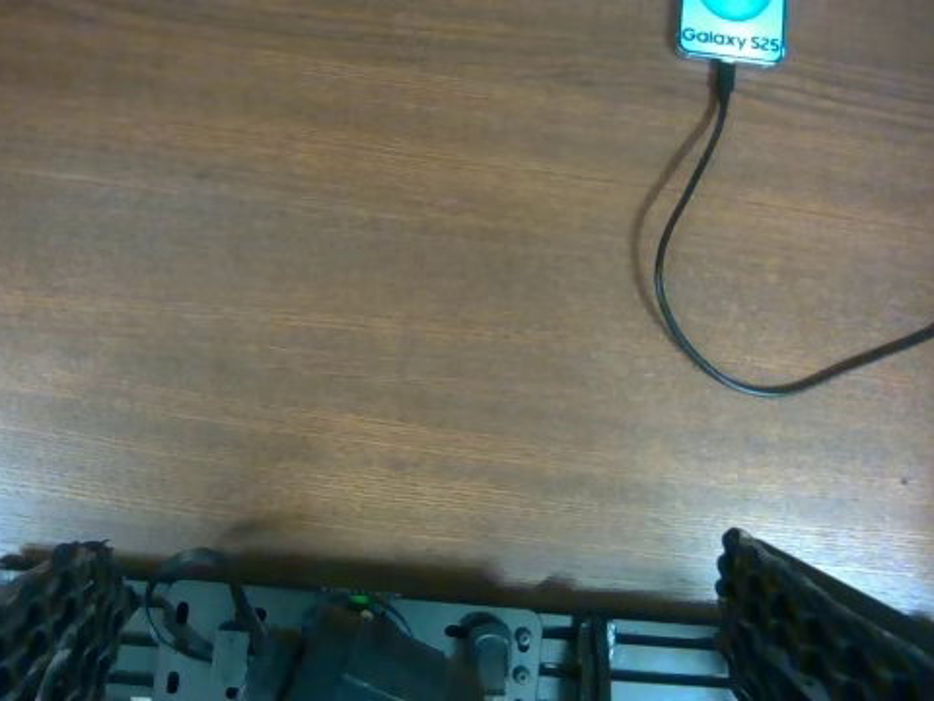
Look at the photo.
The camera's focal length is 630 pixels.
Q1. how do i move the hand so it points straight at the phone, left/right and up/down
Roughly is fine. Reply in plain English.
A1. Depth aside, aligning with the phone needs a move of 194 mm to the right and 81 mm up.

Q2. How much reach is still needed along the approach axis to get level with the phone? Roughly is fine. Reply in plain English.
A2. Moving straight along its axis, the tool tip reaches the level of the phone after 381 mm.

